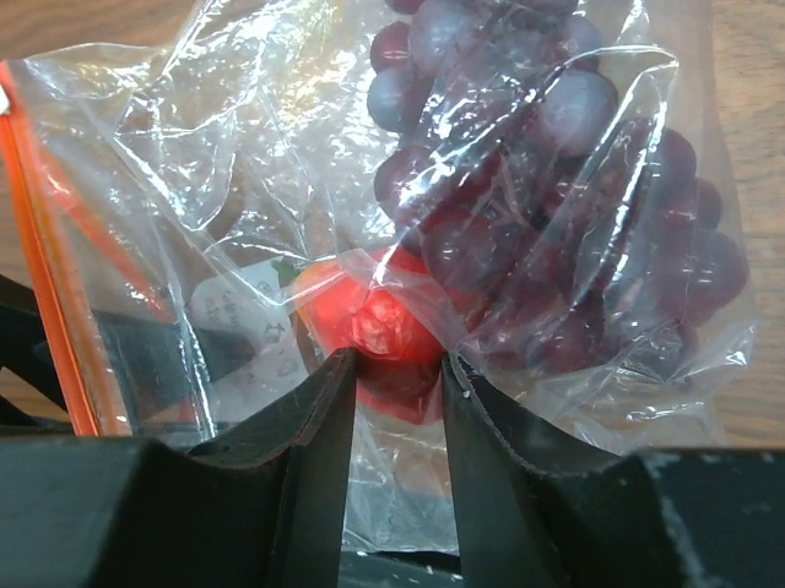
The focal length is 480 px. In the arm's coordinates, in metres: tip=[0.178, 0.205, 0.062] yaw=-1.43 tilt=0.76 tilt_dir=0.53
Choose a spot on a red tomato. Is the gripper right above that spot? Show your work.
Red tomato: pixel (368, 321)
Spot straight below the gripper: (397, 359)
Gap right in the image ≈ -0.006 m
Gap up in the image ≈ 0.013 m
Image right, in the arm's axes = (cos(yaw), sin(yaw)) = (cos(-1.43), sin(-1.43)) = (0.140, -0.990)
Image up, in the arm's axes = (-sin(yaw), cos(yaw)) = (0.990, 0.140)
Move = gap right × image right + gap up × image up = -0.006 × (0.140, -0.990) + 0.013 × (0.990, 0.140) = (0.012, 0.008) m
New position = tip + move = (0.178, 0.205) + (0.012, 0.008) = (0.190, 0.213) m
Distance to move = √(0.012² + 0.008²) = 0.014 m
Lined up (within 0.02 m)? 0.014 < 0.02, so yes
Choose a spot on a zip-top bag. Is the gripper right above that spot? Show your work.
Zip-top bag: pixel (184, 147)
Spot straight below the gripper: (397, 359)
Gap right in the image ≈ -0.110 m
Gap up in the image ≈ 0.071 m
Image right, in the arm's axes = (cos(yaw), sin(yaw)) = (cos(-1.43), sin(-1.43)) = (0.140, -0.990)
Image up, in the arm's axes = (-sin(yaw), cos(yaw)) = (0.990, 0.140)
Move = gap right × image right + gap up × image up = -0.110 × (0.140, -0.990) + 0.071 × (0.990, 0.140) = (0.055, 0.119) m
New position = tip + move = (0.178, 0.205) + (0.055, 0.119) = (0.233, 0.324) m
Distance to move = √(0.055² + 0.119²) = 0.131 m
Lined up (within 0.02 m)? 0.131 ≥ 0.02, so no
